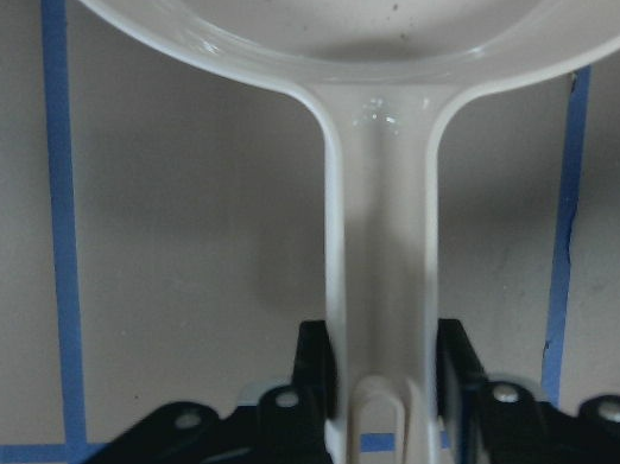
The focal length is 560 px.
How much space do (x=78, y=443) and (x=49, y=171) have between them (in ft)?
0.431

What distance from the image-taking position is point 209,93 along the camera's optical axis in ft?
0.814

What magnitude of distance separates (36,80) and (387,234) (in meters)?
0.180

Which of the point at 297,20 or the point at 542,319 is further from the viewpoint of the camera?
the point at 542,319

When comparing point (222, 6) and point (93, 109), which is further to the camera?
point (93, 109)

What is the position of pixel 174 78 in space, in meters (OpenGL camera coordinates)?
(-0.060, 0.068, -0.246)

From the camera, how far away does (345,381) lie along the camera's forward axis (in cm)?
15.0

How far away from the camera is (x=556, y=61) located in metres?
0.146

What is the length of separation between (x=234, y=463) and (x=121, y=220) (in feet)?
0.580

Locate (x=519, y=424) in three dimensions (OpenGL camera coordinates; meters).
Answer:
(0.038, -0.035, -0.099)

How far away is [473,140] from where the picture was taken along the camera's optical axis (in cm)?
25.9

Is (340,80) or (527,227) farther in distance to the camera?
(527,227)

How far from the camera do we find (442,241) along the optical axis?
26.8cm

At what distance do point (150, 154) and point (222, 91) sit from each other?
4.3 centimetres

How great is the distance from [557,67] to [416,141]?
42 millimetres

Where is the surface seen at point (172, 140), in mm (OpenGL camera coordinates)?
(-61, 41, -252)

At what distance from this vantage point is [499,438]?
0.286ft

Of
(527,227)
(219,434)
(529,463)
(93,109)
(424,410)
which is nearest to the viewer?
(529,463)

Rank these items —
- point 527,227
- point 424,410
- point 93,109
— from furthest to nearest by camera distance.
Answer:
point 527,227 > point 93,109 > point 424,410

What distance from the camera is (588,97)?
0.847 feet

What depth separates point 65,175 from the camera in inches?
9.95

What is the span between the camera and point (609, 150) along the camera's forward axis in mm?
264

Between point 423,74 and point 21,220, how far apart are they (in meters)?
0.188
